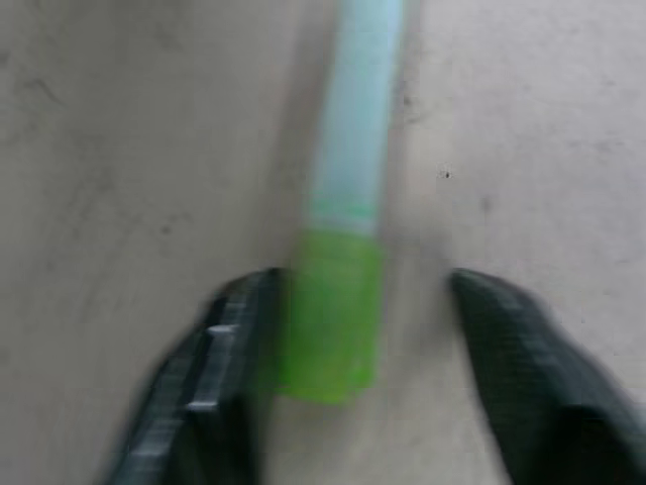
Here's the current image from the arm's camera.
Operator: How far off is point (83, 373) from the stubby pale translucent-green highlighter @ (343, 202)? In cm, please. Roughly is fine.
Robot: Straight-line distance, the stubby pale translucent-green highlighter @ (343, 202) to point (83, 373): 8 centimetres.
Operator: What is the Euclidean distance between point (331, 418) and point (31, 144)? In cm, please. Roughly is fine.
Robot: Point (331, 418) and point (31, 144) sit about 11 centimetres from each other.
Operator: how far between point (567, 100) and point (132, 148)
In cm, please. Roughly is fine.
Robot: The distance separating point (567, 100) and point (132, 148) is roughly 12 centimetres.
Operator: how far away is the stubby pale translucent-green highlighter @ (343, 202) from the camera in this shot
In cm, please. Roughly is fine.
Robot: The photo places the stubby pale translucent-green highlighter @ (343, 202) at a depth of 10 centimetres.
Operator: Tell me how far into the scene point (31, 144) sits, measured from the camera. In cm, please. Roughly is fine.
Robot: The z-distance from the camera to point (31, 144) is 11 centimetres.
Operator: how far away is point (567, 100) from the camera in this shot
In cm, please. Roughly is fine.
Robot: As far as I can tell, point (567, 100) is 11 centimetres from the camera.
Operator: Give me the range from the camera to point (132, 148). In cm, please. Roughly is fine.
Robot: In this image, the depth of point (132, 148) is roughly 11 centimetres.
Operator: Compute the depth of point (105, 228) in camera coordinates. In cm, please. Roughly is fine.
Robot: Seen from the camera, point (105, 228) lies at a depth of 10 centimetres.
